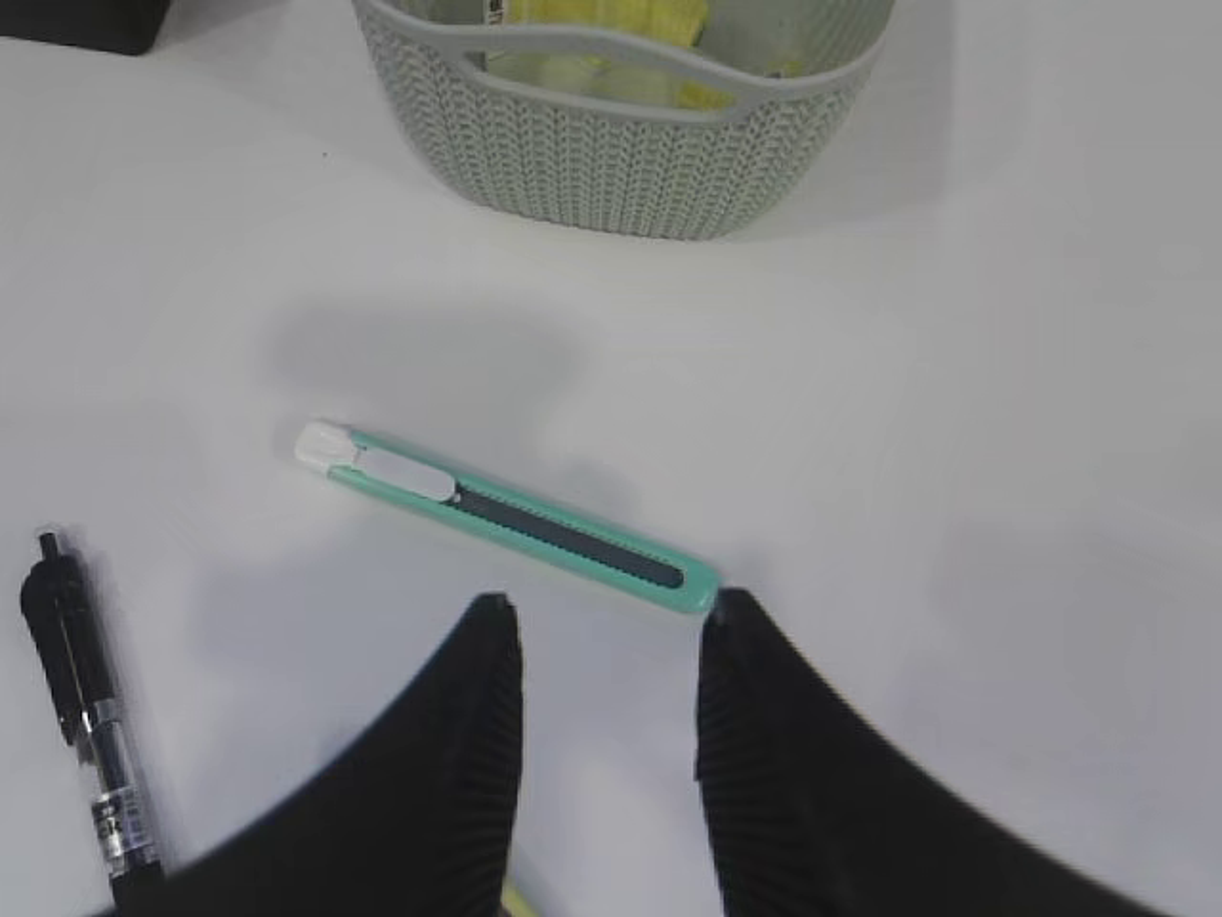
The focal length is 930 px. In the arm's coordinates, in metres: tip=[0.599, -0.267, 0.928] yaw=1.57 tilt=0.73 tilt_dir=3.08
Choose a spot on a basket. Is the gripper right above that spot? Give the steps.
Basket: at (531, 151)
Going straight down, the gripper lands at: (564, 673)
Error right in the image ≈ -0.012 m
Error up in the image ≈ 0.144 m
Image right, in the arm's axes = (cos(yaw), sin(yaw)) = (cos(1.57), sin(1.57)) = (0.001, 1.000)
Image up, in the arm's axes = (-sin(yaw), cos(yaw)) = (-1.000, 0.001)
Move = error right × image right + error up × image up = -0.012 × (0.001, 1.000) + 0.144 × (-1.000, 0.001) = (-0.144, -0.012) m
Target = tip + move = (0.599, -0.267) + (-0.144, -0.012) = (0.455, -0.279) m
Distance to move = √((-0.144)² + (-0.012)²) = 0.144 m
Lined up (within 0.02 m)? 0.144 ≥ 0.02, so no
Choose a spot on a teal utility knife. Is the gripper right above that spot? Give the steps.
Teal utility knife: at (384, 469)
Going straight down, the gripper lands at: (564, 673)
Error right in the image ≈ -0.053 m
Error up in the image ≈ 0.057 m
Image right, in the arm's axes = (cos(yaw), sin(yaw)) = (cos(1.57), sin(1.57)) = (0.001, 1.000)
Image up, in the arm's axes = (-sin(yaw), cos(yaw)) = (-1.000, 0.001)
Move = error right × image right + error up × image up = -0.053 × (0.001, 1.000) + 0.057 × (-1.000, 0.001) = (-0.057, -0.053) m
Target = tip + move = (0.599, -0.267) + (-0.057, -0.053) = (0.542, -0.320) m
Distance to move = √((-0.057)² + (-0.053)²) = 0.078 m
Lined up (within 0.02 m)? 0.078 ≥ 0.02, so no
